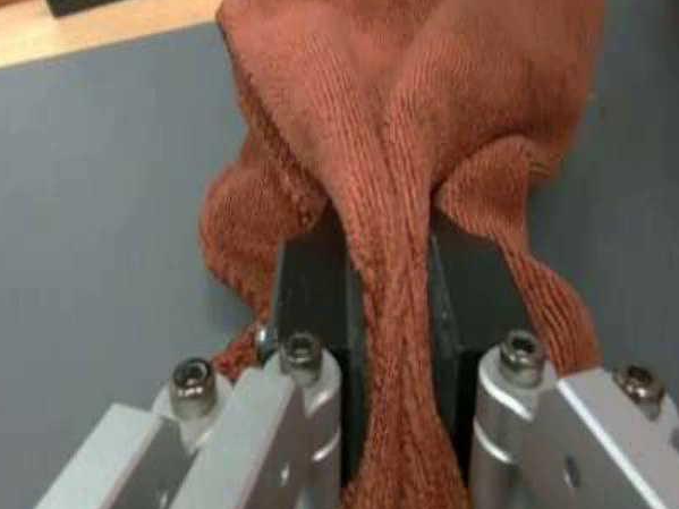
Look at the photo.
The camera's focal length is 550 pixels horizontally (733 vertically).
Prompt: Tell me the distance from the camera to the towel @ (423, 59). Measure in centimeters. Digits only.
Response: 14

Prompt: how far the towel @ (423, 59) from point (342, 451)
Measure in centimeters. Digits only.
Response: 8

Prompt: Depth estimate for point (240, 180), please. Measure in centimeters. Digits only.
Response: 16

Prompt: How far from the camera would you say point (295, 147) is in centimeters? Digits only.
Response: 13

